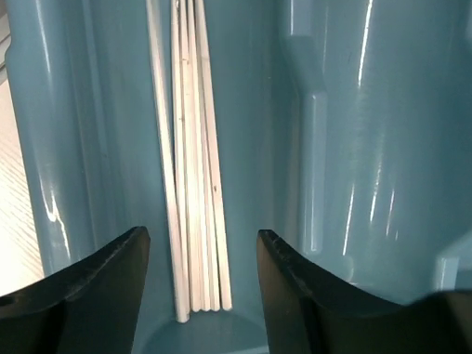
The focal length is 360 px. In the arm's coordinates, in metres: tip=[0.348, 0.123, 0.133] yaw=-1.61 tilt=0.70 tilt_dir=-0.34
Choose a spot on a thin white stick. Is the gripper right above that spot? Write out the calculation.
Thin white stick: pixel (205, 63)
Spot straight below the gripper: (172, 186)
Gap right in the picture ≈ 0.023 m
Gap up in the picture ≈ 0.080 m
Picture right, in the arm's axes = (cos(yaw), sin(yaw)) = (cos(-1.61), sin(-1.61)) = (-0.039, -0.999)
Picture up, in the arm's axes = (-sin(yaw), cos(yaw)) = (0.999, -0.039)
Move = gap right × picture right + gap up × picture up = 0.023 × (-0.039, -0.999) + 0.080 × (0.999, -0.039) = (0.079, -0.026) m
Target = tip + move = (0.348, 0.123) + (0.079, -0.026) = (0.427, 0.097) m
Distance to move = √(0.079² + (-0.026)²) = 0.083 m
Lined up (within 0.02 m)? 0.083 ≥ 0.02, so no
